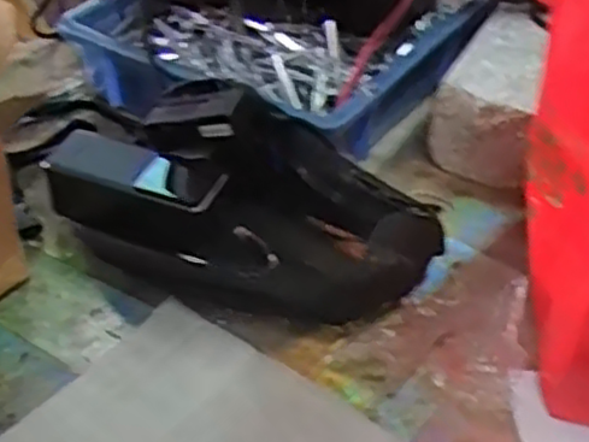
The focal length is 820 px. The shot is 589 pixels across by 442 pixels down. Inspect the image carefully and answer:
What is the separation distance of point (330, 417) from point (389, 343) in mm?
69

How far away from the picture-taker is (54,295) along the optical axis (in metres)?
0.581

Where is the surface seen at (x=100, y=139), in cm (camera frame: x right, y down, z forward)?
(-15.4, -6.5, 66.2)

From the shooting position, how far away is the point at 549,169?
1.686 feet

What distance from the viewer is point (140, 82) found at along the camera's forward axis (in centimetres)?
71.3

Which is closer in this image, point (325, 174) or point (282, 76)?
point (325, 174)

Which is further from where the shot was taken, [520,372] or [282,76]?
[282,76]

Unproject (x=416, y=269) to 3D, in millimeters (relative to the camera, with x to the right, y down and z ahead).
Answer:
(86, 34, 583)

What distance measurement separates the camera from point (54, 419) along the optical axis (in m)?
0.482

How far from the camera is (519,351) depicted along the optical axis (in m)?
0.527

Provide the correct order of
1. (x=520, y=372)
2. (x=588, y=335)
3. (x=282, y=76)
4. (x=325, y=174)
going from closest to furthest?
(x=588, y=335) → (x=520, y=372) → (x=325, y=174) → (x=282, y=76)

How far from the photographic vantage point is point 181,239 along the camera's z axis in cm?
60.0

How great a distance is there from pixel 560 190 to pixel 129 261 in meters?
0.297

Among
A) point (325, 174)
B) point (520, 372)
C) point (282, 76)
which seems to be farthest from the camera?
point (282, 76)

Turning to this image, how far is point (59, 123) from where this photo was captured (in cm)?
70.2

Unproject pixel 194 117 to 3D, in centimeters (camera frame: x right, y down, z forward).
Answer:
(-7.2, -7.4, 60.4)

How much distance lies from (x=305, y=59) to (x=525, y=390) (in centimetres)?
32.3

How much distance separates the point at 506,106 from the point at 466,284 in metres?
0.154

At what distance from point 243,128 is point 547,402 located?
0.921 feet

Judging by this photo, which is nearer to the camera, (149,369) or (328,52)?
(149,369)

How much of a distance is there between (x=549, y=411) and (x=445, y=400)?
0.215 feet

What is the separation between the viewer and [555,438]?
1.624ft

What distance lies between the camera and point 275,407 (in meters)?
0.496
